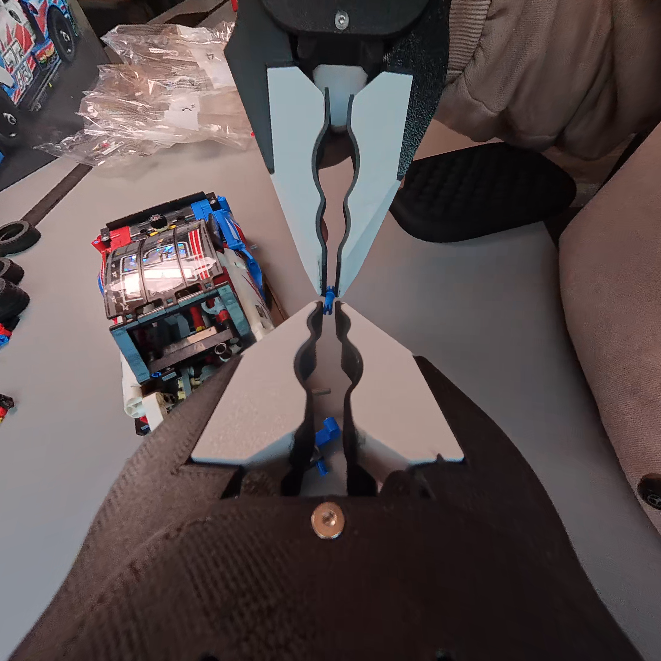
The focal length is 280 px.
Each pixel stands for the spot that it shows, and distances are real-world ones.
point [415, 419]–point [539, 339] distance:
7.6 inches.
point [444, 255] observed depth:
10.4 inches.
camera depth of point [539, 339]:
8.3 inches.
